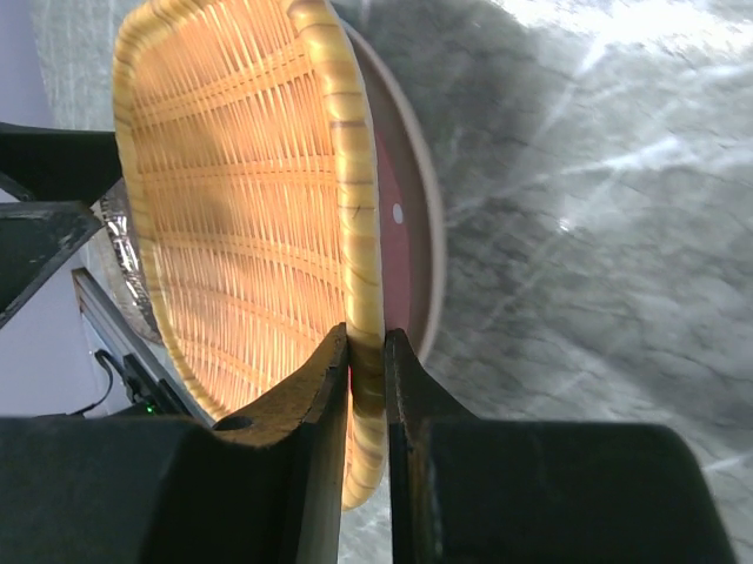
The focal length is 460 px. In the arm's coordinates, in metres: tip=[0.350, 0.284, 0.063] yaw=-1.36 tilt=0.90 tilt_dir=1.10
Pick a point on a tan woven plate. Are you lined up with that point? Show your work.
Tan woven plate: at (244, 132)
Spot straight below the gripper: (435, 307)
Error right in the image ≈ -0.081 m
Error up in the image ≈ 0.060 m
Image right, in the arm's axes = (cos(yaw), sin(yaw)) = (cos(-1.36), sin(-1.36)) = (0.209, -0.978)
Image up, in the arm's axes = (-sin(yaw), cos(yaw)) = (0.978, 0.209)
Move = error right × image right + error up × image up = -0.081 × (0.209, -0.978) + 0.060 × (0.978, 0.209) = (0.042, 0.092) m
Goal = tip + move = (0.350, 0.284) + (0.042, 0.092) = (0.392, 0.376) m
Distance to move = √(0.042² + 0.092²) = 0.101 m
Lined up (within 0.02 m)? 0.101 ≥ 0.02, so no
